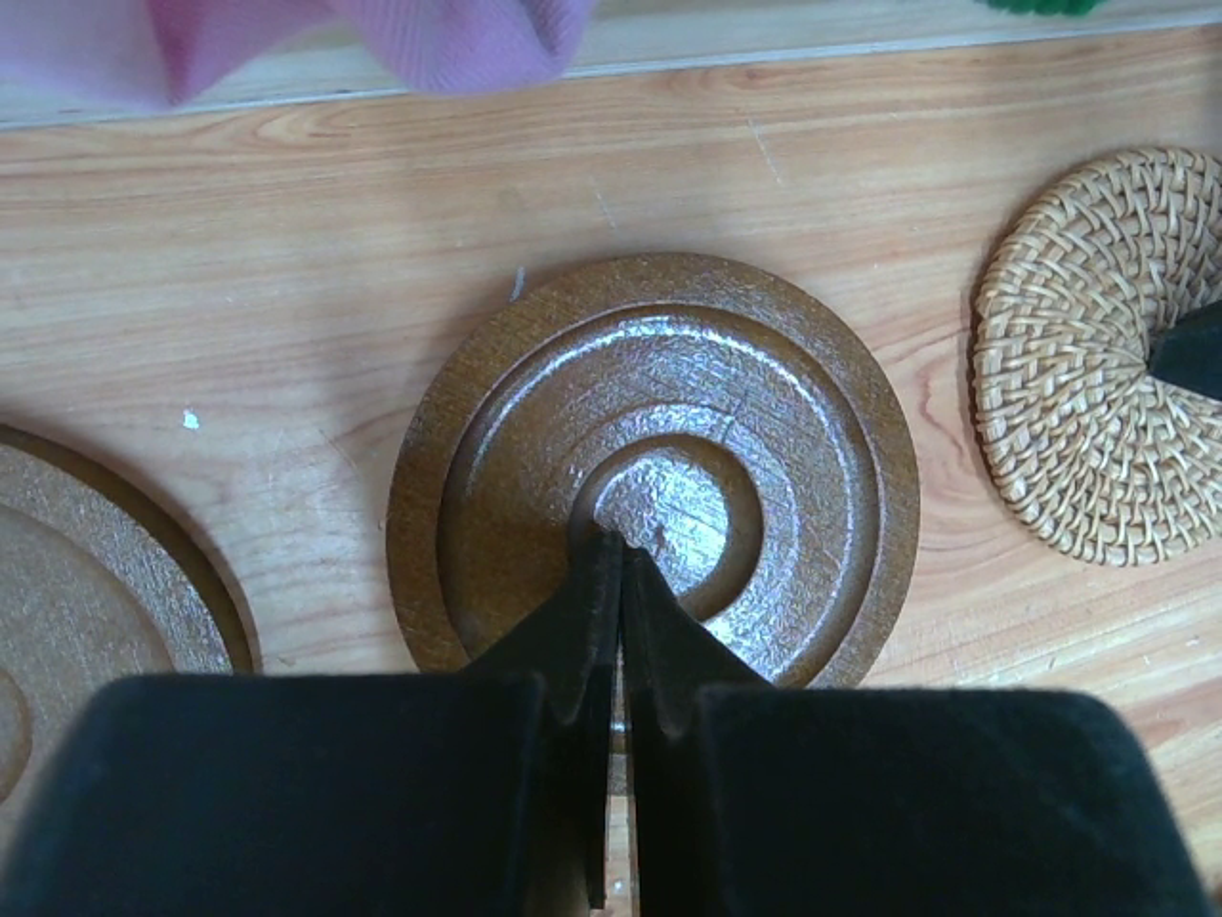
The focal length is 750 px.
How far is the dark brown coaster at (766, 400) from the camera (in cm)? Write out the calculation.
True size ≈ 10.5 cm
Opposite edges: (400, 455), (917, 478)
Apparent size = √((917 − 400)² + (478 − 455)²) = 518 px
Distance = focal length × true size / apparent size = 750 × 10.5 / 518 = 15.2 cm
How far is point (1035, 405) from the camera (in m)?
0.171
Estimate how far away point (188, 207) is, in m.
0.128
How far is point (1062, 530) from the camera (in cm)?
17.8
